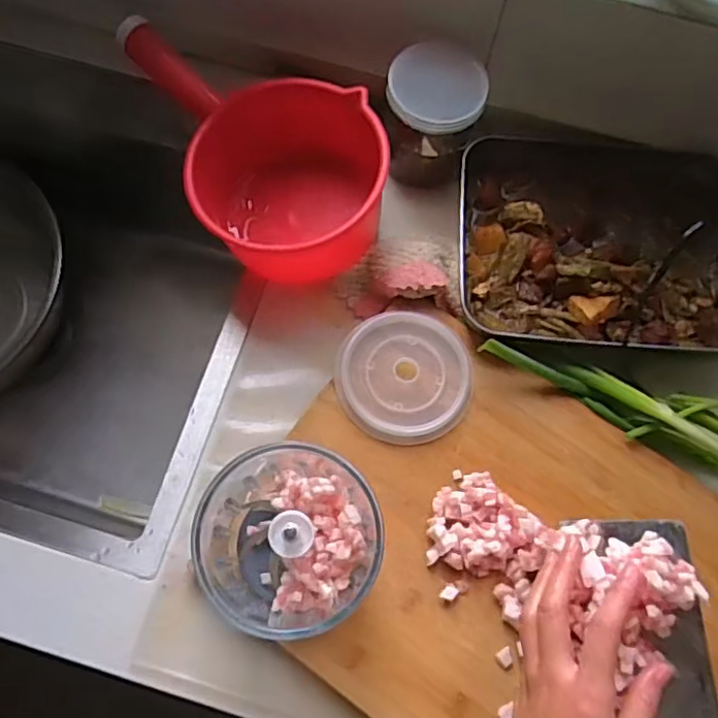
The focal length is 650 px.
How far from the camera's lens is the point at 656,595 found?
0.405 meters

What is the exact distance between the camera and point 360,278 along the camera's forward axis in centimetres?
58.6

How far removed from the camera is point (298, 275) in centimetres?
58.8

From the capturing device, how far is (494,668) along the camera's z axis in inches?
18.96

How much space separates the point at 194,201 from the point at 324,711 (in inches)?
16.18

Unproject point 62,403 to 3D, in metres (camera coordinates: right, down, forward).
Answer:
(-0.355, 0.054, 0.775)

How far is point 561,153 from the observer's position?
0.591m

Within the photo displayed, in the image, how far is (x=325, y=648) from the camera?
0.484 metres

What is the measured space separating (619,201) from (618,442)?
24.7 centimetres

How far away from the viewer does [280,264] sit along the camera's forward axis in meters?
0.585

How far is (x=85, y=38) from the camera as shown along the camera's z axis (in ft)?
2.532

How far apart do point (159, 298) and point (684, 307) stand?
0.653m

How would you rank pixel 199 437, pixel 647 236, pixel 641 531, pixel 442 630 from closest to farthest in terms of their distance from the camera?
pixel 641 531, pixel 442 630, pixel 199 437, pixel 647 236

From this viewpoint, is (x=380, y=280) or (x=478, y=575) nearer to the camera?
(x=478, y=575)

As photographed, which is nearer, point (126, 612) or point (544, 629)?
point (544, 629)

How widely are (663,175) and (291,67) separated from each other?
1.264 feet

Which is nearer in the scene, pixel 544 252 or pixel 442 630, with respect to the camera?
pixel 442 630

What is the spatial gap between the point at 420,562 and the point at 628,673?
0.528ft

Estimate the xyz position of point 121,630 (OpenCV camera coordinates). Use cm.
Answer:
(-18.7, 21.4, 50.9)

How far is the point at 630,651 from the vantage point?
41.0 centimetres

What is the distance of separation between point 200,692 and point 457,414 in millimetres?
293

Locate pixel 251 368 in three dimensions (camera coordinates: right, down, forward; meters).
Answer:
(-0.095, 0.009, 0.570)

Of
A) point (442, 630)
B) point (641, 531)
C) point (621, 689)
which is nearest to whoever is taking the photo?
point (621, 689)
